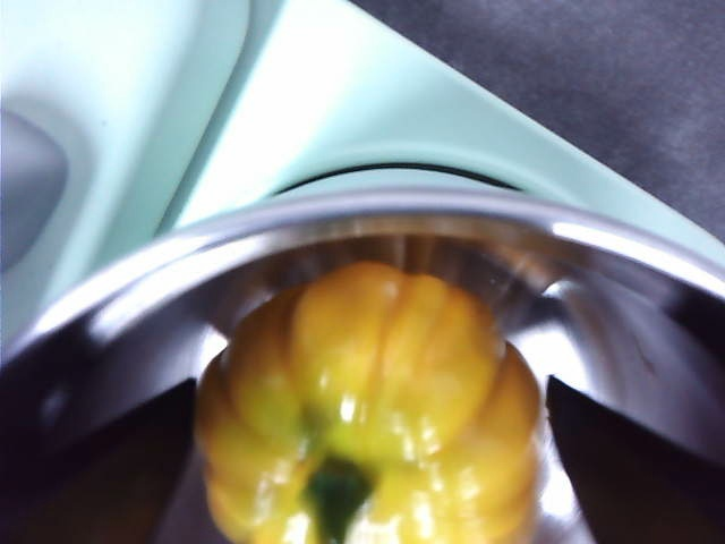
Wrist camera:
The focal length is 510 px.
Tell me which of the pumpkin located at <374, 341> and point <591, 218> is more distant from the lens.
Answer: Point <591, 218> is more distant.
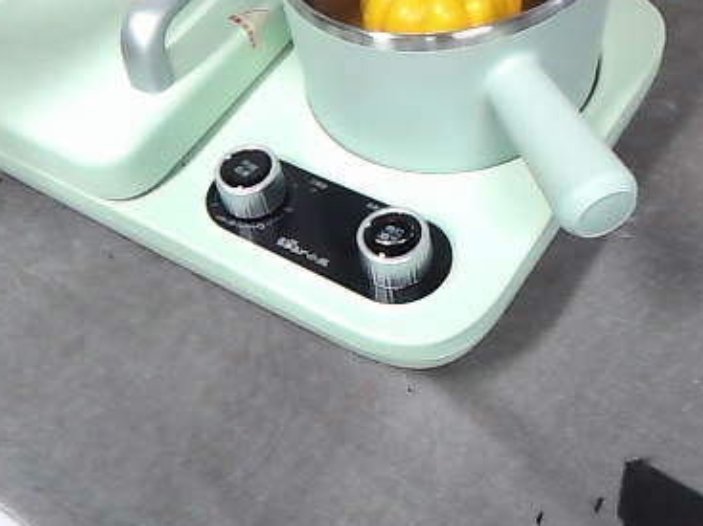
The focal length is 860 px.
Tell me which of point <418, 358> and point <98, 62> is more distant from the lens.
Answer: Point <98, 62> is more distant.
